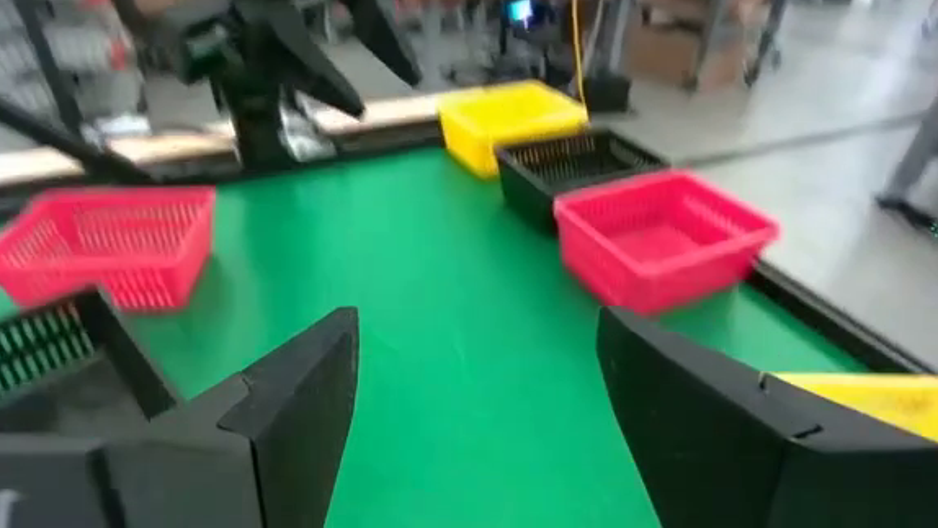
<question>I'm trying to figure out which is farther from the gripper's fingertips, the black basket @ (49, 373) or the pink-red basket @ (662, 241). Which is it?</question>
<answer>pink-red basket</answer>
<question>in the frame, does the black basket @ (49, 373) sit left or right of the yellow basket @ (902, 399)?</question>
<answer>left</answer>
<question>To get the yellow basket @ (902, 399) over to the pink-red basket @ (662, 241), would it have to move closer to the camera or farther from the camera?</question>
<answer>farther</answer>
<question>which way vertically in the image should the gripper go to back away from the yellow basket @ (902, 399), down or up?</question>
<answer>up</answer>
